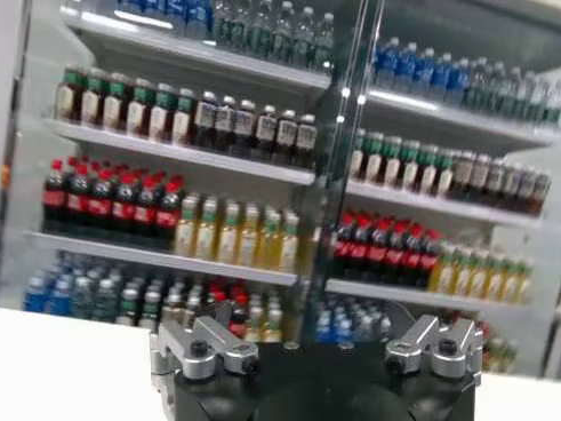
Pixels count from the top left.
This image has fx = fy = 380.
**Question:** Compute the depth of the spot at [491, 53] in camera coordinates.
A: 5.1 feet
B: 2.9 feet
**Answer:** A: 5.1 feet

**Question:** Now find how far the spot at [168, 173] is from the spot at [133, 133].
A: 2.1 feet
B: 1.0 feet
**Answer:** B: 1.0 feet

**Question:** The spot at [467, 220] — depth?
A: 5.8 feet
B: 11.0 feet
**Answer:** A: 5.8 feet

**Question:** What's the depth of the spot at [118, 314] in this frame?
A: 4.2 feet
B: 2.0 feet
C: 0.9 feet
D: 9.0 feet
**Answer:** A: 4.2 feet

**Question:** At what distance from the camera does the spot at [347, 85] appear?
A: 7.0 feet
B: 2.2 feet
C: 4.0 feet
D: 12.5 feet
**Answer:** C: 4.0 feet

**Question:** I want to know how far the spot at [133, 133] is from the camera.
A: 4.1 feet
B: 6.4 feet
**Answer:** A: 4.1 feet

**Question:** How far is the spot at [559, 140] located from the spot at [118, 314]?
A: 5.9 feet
B: 9.3 feet
C: 14.8 feet
**Answer:** A: 5.9 feet

